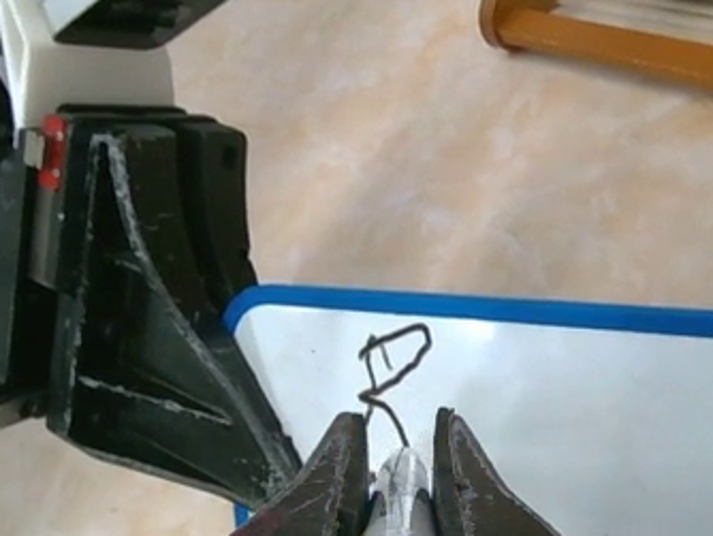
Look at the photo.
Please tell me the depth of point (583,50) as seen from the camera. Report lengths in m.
0.428

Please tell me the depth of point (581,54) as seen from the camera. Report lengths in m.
0.430

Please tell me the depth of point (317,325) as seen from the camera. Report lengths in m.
0.236

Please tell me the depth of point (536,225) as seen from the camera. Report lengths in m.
0.409

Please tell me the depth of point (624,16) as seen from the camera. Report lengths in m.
0.455

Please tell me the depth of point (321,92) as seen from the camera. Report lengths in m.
0.562

